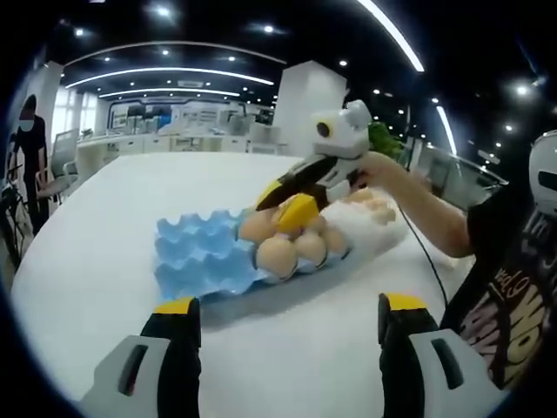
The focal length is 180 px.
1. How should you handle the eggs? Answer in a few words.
Grip gently; they crack easily.
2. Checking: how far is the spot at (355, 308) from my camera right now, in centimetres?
approx. 17.6 cm
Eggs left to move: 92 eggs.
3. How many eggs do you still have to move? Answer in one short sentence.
I still have 92 eggs to move.
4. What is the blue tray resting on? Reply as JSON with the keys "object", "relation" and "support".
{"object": "blue tray", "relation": "on", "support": "white table"}
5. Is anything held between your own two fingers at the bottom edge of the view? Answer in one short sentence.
No, there is nothing between my two fingers.
